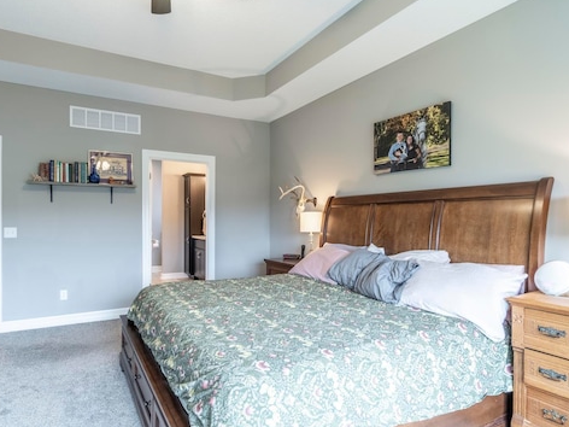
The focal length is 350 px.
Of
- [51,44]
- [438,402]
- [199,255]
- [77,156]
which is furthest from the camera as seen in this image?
[199,255]

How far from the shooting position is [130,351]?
2406 mm

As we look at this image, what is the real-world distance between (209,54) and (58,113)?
1887mm

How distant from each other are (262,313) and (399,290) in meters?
0.97

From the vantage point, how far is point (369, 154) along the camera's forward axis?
145 inches

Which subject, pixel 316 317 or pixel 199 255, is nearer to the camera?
pixel 316 317

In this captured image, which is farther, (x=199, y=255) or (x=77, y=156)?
(x=199, y=255)

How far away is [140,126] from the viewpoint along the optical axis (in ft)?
14.2

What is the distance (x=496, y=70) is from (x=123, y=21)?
2.96 meters

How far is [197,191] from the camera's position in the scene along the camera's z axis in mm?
7080

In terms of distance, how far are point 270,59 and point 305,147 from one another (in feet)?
3.90

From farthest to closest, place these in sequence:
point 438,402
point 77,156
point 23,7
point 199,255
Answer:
1. point 199,255
2. point 77,156
3. point 23,7
4. point 438,402

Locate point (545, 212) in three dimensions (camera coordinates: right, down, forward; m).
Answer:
(1.58, 0.00, 2.32)

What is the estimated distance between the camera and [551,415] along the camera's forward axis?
194 cm

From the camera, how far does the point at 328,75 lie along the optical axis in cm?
365

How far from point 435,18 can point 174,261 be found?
20.3 feet

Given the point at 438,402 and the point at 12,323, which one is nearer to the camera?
the point at 438,402

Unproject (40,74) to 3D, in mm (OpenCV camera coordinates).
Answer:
(-2460, -1398, 3389)

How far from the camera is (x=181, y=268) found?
287 inches

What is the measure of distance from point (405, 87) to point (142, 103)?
304 centimetres

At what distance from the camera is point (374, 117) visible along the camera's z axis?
3.60 m

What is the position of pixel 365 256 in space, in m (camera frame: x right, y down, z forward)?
(0.64, 0.35, 2.90)

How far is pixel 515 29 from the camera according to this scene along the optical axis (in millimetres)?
2577
